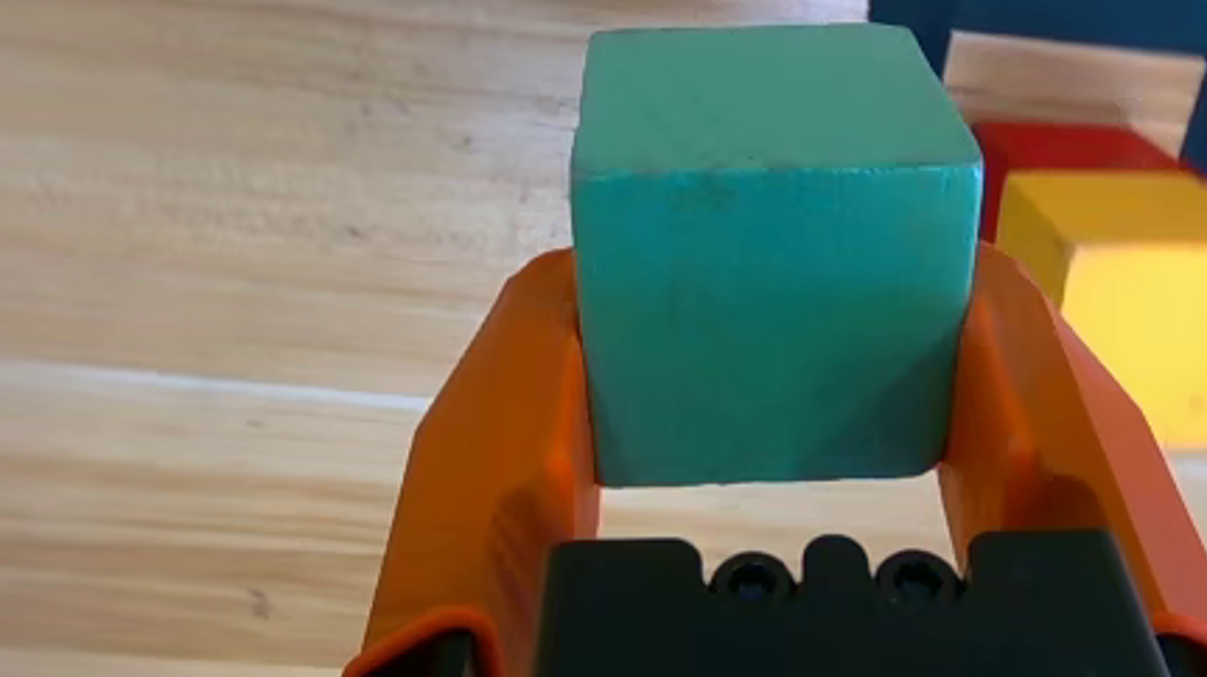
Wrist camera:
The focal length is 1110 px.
If the goal is to get the yellow cube at column 1163, row 281 farther from the photo's vertical midline, should I tap its right or left side?
(A) right
(B) left
B
If the photo were a map with north at the top, would the yellow cube at column 1163, row 281 be north of the green block at column 771, row 177?
(A) yes
(B) no
B
Which way, left or right in the image, would the green block at column 771, row 177 be shoved if the yellow cube at column 1163, row 281 were pushed straight into it?
(A) right
(B) left
B
If a depth cutoff kept only the closer of the green block at column 771, row 177 and the yellow cube at column 1163, row 281, would the green block at column 771, row 177 be kept?
(A) yes
(B) no
A
